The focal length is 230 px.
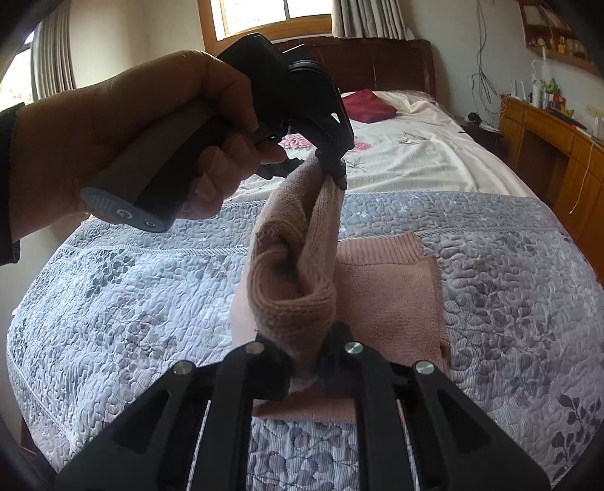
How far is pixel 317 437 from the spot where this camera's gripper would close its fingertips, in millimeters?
160

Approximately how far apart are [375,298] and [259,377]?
0.239 meters

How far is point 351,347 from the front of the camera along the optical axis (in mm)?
77

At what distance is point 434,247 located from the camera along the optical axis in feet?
1.120

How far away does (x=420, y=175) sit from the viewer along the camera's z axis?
0.531m

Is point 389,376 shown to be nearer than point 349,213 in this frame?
Yes

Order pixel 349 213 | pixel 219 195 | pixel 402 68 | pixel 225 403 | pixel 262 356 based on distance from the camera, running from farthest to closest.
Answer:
pixel 402 68 → pixel 349 213 → pixel 219 195 → pixel 262 356 → pixel 225 403

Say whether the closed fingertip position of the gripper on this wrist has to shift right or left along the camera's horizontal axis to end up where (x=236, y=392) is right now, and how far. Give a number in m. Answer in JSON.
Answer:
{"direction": "left", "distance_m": 0.020}

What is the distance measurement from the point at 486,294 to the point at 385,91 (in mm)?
1391

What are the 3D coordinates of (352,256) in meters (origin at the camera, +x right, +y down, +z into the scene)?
(0.076, 0.014, 0.355)

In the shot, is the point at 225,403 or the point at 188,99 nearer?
the point at 225,403

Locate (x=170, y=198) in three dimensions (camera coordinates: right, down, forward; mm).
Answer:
(-56, -20, 84)

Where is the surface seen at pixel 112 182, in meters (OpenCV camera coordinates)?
(-0.071, -0.024, 0.062)

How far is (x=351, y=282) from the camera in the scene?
1.035 ft

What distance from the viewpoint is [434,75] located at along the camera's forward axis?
1107 mm

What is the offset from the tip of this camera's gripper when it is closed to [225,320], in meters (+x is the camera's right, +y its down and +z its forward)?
(-0.117, 0.073, 0.193)

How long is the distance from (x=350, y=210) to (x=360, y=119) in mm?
756

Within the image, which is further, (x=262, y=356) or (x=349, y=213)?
(x=349, y=213)

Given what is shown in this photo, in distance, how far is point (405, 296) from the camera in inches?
10.71

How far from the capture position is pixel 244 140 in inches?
4.49

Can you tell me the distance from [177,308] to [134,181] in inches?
13.57

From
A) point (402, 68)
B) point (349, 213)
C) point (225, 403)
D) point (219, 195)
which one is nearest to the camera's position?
point (225, 403)

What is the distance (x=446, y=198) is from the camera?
446 millimetres

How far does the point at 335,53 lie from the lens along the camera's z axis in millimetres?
1177

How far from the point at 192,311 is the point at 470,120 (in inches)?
75.91

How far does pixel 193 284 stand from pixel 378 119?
3.516 feet

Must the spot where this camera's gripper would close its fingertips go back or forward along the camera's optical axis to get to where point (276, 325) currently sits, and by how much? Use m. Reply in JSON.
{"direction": "back", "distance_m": 0.051}
